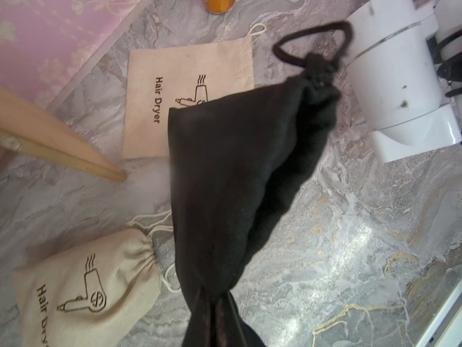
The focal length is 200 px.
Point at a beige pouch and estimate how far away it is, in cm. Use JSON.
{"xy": [87, 292], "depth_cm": 27.8}
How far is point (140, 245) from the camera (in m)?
0.313
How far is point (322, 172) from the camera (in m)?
0.338
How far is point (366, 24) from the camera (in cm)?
20.1
